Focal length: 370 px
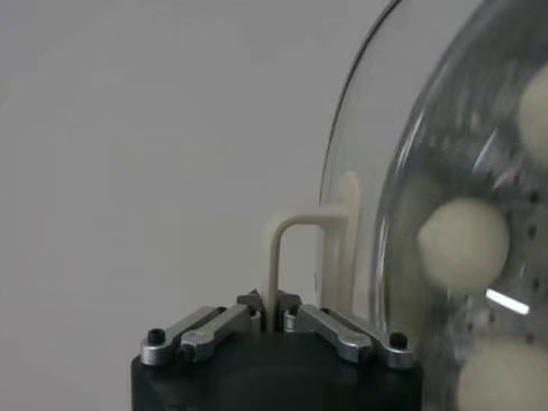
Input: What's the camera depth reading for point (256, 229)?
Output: Approx. 0.599m
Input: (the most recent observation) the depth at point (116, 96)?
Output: Approx. 0.572m
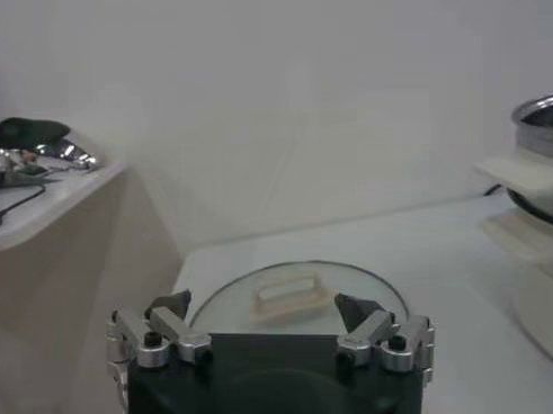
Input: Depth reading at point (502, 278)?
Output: Approx. 0.490m
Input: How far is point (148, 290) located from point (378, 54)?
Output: Approx. 0.637m
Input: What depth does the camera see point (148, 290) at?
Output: Approx. 0.773m
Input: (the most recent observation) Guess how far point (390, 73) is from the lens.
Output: Approx. 0.638m
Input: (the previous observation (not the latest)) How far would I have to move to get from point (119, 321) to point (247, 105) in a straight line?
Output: Approx. 0.419m
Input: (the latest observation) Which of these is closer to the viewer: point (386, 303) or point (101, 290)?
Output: Point (386, 303)
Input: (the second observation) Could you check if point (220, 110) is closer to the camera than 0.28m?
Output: No
